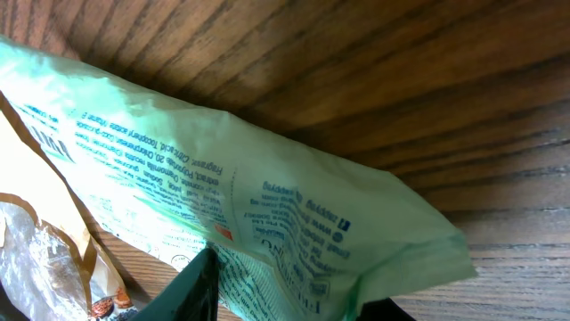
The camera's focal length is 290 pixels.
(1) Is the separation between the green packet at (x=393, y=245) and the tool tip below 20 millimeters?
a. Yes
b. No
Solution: b
